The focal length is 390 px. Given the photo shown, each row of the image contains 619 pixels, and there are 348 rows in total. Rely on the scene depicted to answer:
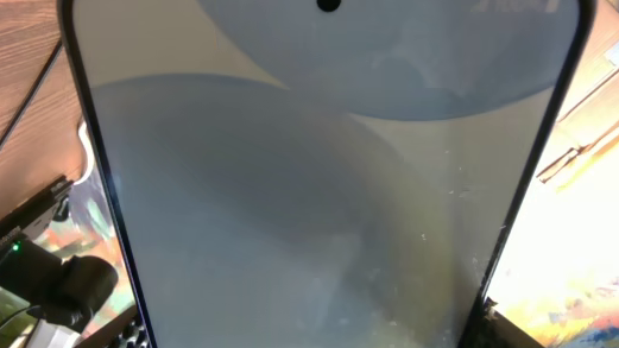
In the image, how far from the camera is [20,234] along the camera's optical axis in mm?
458

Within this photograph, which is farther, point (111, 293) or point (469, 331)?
point (111, 293)

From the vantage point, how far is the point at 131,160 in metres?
0.061

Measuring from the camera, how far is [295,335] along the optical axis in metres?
0.079

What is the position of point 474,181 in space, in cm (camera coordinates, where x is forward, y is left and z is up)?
(6.3, -2.6, -0.1)

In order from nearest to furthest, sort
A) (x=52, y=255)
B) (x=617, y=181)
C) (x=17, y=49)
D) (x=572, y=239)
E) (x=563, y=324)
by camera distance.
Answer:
(x=17, y=49)
(x=52, y=255)
(x=617, y=181)
(x=572, y=239)
(x=563, y=324)

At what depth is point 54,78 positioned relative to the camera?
371mm

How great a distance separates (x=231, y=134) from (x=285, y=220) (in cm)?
1.8

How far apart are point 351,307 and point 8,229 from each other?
0.535m

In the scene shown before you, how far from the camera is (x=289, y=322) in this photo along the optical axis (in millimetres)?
77

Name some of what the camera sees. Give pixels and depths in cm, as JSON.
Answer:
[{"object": "screen", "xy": [326, 213], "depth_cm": 6.6}]

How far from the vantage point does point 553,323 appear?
3.992 ft

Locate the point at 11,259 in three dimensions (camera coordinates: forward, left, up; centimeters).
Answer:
(43.4, 35.4, -10.1)

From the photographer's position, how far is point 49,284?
43.3 centimetres

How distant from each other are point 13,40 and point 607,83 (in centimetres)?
113.8

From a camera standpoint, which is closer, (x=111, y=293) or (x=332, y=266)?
(x=332, y=266)

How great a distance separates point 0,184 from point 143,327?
439 millimetres

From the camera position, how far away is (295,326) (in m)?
0.077
